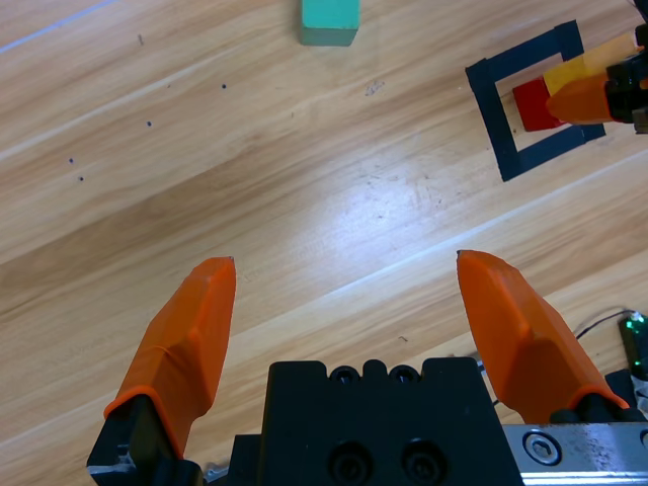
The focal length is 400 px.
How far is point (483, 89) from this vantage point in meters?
0.335

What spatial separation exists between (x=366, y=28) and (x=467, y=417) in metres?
0.324

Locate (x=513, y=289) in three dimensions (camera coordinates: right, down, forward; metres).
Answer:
(0.053, 0.012, 0.110)

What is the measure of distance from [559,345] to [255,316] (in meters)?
0.289

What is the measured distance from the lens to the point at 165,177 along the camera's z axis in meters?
0.326

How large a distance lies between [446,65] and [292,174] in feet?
0.514

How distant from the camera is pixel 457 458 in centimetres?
6.1

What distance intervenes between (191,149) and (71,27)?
124 millimetres

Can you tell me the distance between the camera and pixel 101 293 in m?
0.339

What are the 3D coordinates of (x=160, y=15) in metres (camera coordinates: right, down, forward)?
(-0.125, -0.178, 0.304)

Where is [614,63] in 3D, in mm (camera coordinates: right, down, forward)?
(189, -119, 255)

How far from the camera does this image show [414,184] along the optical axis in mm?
345

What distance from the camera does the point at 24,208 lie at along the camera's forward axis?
0.321 m

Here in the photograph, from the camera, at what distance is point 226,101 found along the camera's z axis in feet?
1.049

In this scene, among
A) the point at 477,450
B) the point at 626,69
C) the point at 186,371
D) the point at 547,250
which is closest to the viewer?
the point at 477,450

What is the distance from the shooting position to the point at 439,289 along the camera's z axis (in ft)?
1.197

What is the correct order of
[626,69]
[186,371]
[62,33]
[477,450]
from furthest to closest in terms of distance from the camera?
[62,33] > [626,69] > [186,371] > [477,450]

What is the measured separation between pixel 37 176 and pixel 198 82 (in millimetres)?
151

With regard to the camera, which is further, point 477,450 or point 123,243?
point 123,243

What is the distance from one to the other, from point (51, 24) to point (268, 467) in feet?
1.213

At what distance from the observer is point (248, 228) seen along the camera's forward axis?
0.340 meters

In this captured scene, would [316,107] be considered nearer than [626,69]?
No

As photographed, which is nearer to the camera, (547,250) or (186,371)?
(186,371)
